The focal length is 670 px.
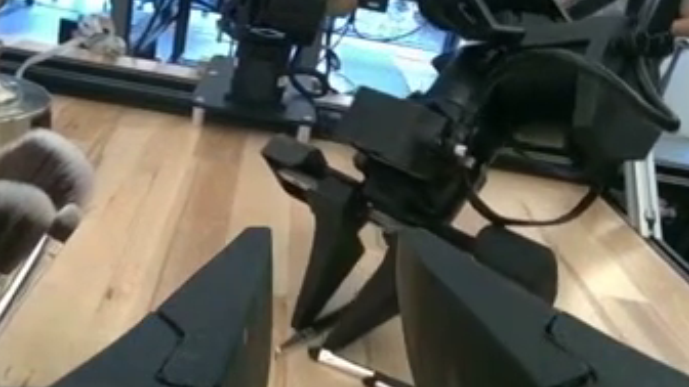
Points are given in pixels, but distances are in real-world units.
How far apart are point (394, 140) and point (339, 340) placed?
0.116 meters

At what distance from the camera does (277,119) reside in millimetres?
665

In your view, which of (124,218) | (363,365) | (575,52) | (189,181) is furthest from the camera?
(189,181)

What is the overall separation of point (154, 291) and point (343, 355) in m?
0.115

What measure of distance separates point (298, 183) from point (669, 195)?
499 mm

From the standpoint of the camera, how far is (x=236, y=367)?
0.069m

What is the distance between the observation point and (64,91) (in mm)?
655

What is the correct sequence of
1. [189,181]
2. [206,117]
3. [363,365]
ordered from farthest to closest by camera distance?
1. [206,117]
2. [189,181]
3. [363,365]

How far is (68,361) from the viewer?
12.56 inches

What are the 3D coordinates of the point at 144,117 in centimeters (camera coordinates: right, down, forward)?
(-20.0, -7.5, 64.3)

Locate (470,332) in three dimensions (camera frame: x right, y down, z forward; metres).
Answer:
(0.014, 0.016, 0.079)

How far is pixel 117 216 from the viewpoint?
458mm

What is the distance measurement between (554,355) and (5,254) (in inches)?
7.03

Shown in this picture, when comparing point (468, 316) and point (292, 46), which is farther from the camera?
point (292, 46)

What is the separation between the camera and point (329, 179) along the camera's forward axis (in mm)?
392

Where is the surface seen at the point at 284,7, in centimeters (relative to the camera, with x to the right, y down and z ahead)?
(-5.9, -18.1, 63.1)

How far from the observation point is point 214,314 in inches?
2.92

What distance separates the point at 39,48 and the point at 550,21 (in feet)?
1.900

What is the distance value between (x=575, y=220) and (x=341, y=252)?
0.333m

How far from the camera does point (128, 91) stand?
66.3 cm

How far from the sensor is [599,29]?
13.40 inches

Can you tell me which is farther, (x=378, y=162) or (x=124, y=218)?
(x=124, y=218)

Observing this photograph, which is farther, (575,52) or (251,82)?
(251,82)
